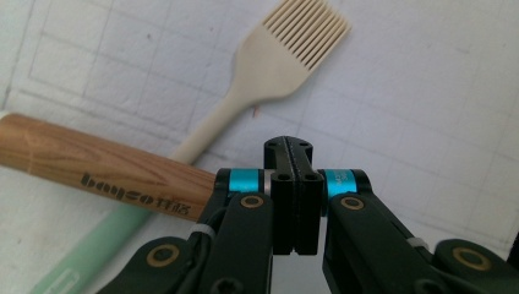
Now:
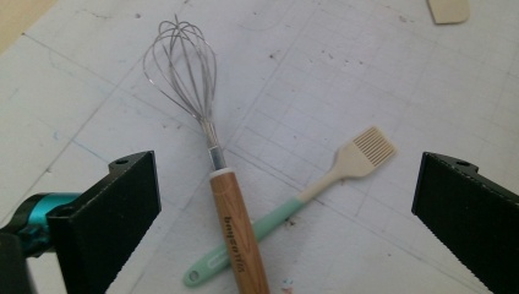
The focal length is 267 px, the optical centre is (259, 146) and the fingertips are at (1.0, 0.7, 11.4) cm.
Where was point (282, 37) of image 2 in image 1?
out of view
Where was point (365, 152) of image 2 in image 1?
[289, 44]
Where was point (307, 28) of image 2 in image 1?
out of view
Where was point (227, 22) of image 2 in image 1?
out of view
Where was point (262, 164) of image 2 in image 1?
[97, 107]
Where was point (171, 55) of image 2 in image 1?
out of view
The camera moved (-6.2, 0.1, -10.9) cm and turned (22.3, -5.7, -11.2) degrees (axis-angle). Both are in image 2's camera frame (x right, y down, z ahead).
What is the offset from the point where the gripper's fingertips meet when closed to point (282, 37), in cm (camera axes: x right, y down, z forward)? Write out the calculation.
In image 1: out of view, so can't triangulate
Depth ≈ 27.4 cm
Right of the camera = (x - centre x) * depth / focal length = (282 - 259) * 27.4 / 267 = 2.4 cm
Down from the camera = (y - centre y) * depth / focal length = (37 - 146) * 27.4 / 267 = -11.2 cm
From the fingertips = (right, down, depth) - fingertips = (2.4, -11.2, 27.4) - (1.0, 0.7, 11.4) = (1.4, -11.9, 16.0) cm
Between the fingers? no
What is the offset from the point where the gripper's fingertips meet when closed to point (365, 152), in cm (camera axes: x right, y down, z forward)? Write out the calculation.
In image 1: (289, 44)
Lens distortion: small
With the camera's turn undone = (289, 44) rotated by (-22.3, 5.7, 11.2) degrees = (322, 161)
Disparity in x = 322 - 365 = -43 px
Pixels from centre = 322 - 259 = 63 px
Depth = (focal length * move right - pixels from centre * move ahead) / disparity = (267 * (-6.2) - 63 * (-10.9)) / (-43) = (-1655.4 - (-686.7)) / (-43) = -968.7 / (-43) = 22.5 cm
Right of the camera = (x - centre x) * depth / focal length = (365 - 259) * 22.5 / 267 = 8.9 cm
Down from the camera = (y - centre y) * depth / focal length = (152 - 146) * 22.5 / 267 = 0.5 cm
From the fingertips = (right, down, depth) - fingertips = (8.9, 0.5, 22.5) - (1.0, 0.7, 11.4) = (7.9, -0.2, 11.1) cm
Between the fingers? no
